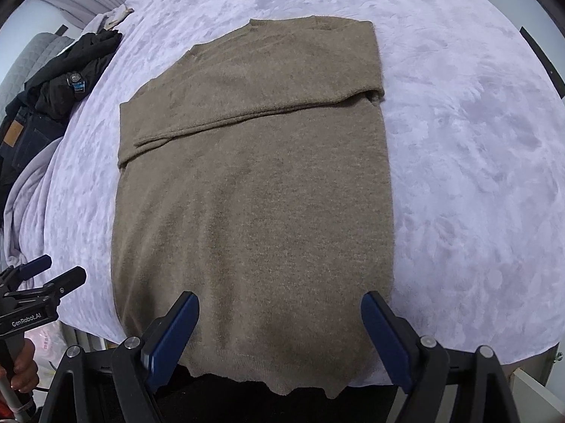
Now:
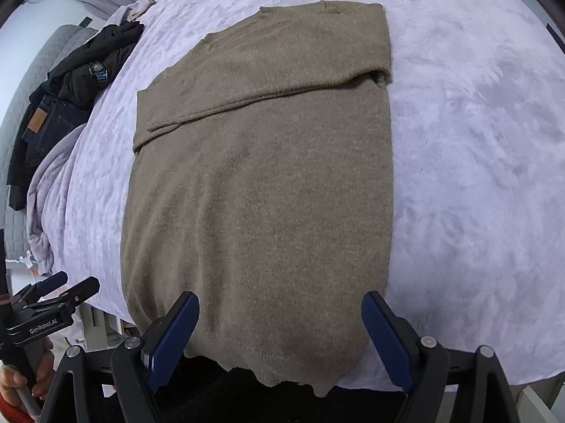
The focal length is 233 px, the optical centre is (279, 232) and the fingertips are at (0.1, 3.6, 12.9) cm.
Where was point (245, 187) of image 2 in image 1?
[249, 204]
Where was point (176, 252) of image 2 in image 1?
[178, 272]
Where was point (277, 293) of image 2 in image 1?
[291, 305]
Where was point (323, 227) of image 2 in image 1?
[331, 240]
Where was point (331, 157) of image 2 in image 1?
[335, 174]
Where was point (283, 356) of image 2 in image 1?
[299, 364]
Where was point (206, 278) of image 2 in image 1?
[215, 296]
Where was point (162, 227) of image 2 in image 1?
[160, 246]
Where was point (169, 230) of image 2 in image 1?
[168, 249]
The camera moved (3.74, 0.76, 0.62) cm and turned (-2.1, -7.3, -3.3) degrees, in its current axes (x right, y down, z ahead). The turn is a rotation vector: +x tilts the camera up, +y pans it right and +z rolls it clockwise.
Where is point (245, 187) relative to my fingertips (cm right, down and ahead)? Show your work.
In image 1: (249, 204)
Lens distortion: small
With the camera's turn undone = (249, 204) rotated by (2.1, 7.3, 3.3) degrees = (281, 195)
Shift in x = 281 - 245 = 36 px
Pixels from centre = 281 - 279 = 2 px
Depth = (focal length × move right - pixels from centre × move ahead) / shift = (233 × 3.74 - 2 × 0.62) / 36 = (871.42 - 1.24) / 36 = 870.18 / 36 = 24.2 cm
Right of the camera = (x - centre x) × depth / focal length = (245 - 279) × 24.2 / 233 = -3.5 cm
Down from the camera = (y - centre y) × depth / focal length = (187 - 232) × 24.2 / 233 = -4.7 cm
From the fingertips = (right, down, depth) - fingertips = (-3.5, -4.7, 24.2) - (0.1, 3.6, 12.9) = (-3.6, -8.3, 11.3) cm
If I closed now, would that point be between the fingertips? no
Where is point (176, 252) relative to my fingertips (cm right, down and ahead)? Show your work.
In image 1: (178, 272)
Lens distortion: small
With the camera's turn undone = (178, 272) rotated by (2.1, 7.3, 3.3) degrees = (210, 257)
Shift in x = 210 - 176 = 34 px
Pixels from centre = 210 - 279 = -69 px
Depth = (focal length × move right - pixels from centre × move ahead) / shift = (233 × 3.74 - (-69) × 0.62) / 34 = (871.42 - (-42.78)) / 34 = 914.2 / 34 = 26.9 cm
Right of the camera ≈ -12.8 cm
Down from the camera ≈ 2.5 cm
From the fingertips = (right, down, depth) - fingertips = (-12.8, 2.5, 26.9) - (0.1, 3.6, 12.9) = (-12.9, -1.1, 14.0) cm
If I closed now, would that point be between the fingertips? no
